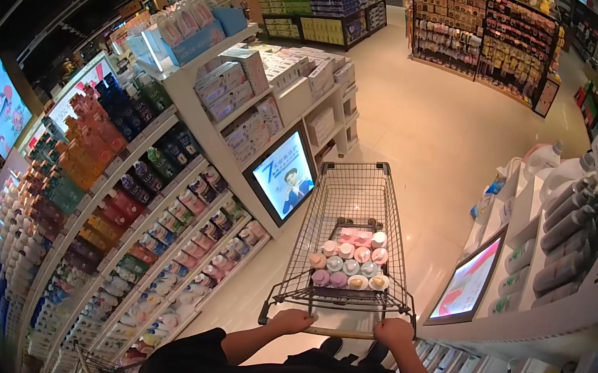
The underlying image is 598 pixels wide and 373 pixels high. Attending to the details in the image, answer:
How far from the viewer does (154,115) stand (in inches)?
32.32

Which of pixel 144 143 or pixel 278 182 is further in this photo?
pixel 278 182

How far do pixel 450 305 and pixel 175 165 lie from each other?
1.654 metres

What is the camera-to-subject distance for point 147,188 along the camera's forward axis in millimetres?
980

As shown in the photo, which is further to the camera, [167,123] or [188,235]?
[188,235]

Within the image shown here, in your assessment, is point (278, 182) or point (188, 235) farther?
point (278, 182)

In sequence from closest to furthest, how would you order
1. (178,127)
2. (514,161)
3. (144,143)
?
(144,143), (178,127), (514,161)

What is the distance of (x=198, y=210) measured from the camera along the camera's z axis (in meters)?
1.272

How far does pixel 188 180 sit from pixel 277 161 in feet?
1.911

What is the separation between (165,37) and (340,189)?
126.3 cm

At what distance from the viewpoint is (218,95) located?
976 millimetres

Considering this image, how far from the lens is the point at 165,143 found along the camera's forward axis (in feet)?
3.208

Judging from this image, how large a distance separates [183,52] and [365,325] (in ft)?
6.447

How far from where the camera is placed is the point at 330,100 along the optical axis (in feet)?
5.406

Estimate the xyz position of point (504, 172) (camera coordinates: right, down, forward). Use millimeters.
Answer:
(1431, -64, 1185)

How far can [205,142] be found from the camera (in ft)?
3.616

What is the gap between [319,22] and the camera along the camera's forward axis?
386.6 centimetres

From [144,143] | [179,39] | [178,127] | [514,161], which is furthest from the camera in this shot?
[514,161]

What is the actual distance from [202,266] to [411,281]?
1574 millimetres

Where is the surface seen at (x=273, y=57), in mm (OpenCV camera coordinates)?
(-177, -838, 1376)

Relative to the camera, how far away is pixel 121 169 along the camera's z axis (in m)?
0.779

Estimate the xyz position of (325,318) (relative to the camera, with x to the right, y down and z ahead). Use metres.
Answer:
(0.199, 1.059, 1.665)

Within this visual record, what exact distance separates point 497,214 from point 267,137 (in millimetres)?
1598
